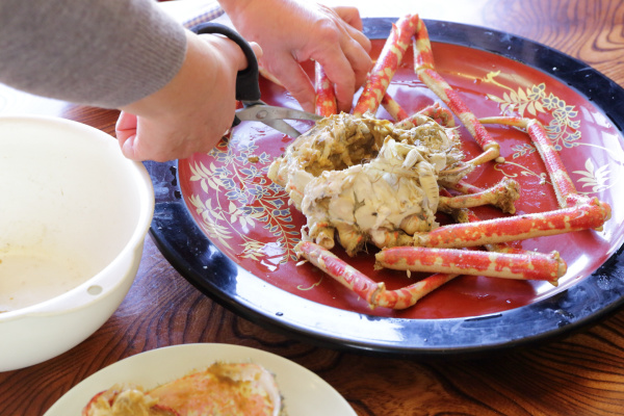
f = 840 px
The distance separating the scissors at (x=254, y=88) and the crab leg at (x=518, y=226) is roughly 249 millimetres.
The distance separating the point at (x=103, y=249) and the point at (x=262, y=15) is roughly 262 millimetres.
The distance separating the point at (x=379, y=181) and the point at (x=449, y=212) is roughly 83 millimetres.
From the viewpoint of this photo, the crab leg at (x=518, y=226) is 686 millimetres away.
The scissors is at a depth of 714 millimetres.
